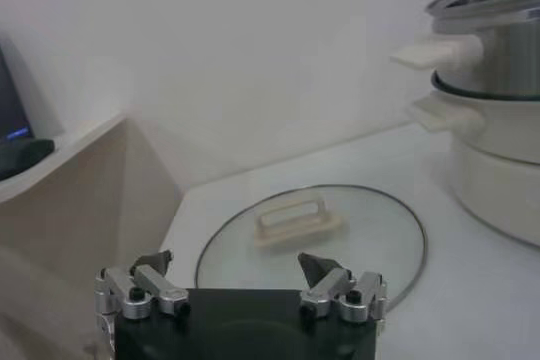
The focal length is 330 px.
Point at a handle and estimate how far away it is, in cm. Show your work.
Pixel: (447, 51)
Endpoints: (396, 52), (482, 52)
Apparent span = 482 − 396 = 86 px
Actual span ≈ 7.2 cm
Depth = focal length × actual span ÷ apparent span = 330 × 7.2 ÷ 86 = 27.6 cm
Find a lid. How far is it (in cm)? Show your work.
Pixel: (345, 223)
Endpoints: (219, 230), (425, 252)
Apparent span = √((425 − 219)² + (252 − 230)²) = 207 px
Actual span ≈ 27.2 cm
Depth = focal length × actual span ÷ apparent span = 330 × 27.2 ÷ 207 = 43.4 cm
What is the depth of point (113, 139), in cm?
69.8
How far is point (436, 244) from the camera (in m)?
0.342
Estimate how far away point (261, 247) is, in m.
0.434
